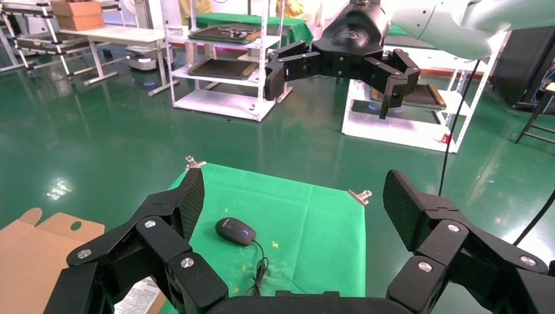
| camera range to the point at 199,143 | 224 cm |
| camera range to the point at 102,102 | 277 cm |
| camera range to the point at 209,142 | 227 cm |
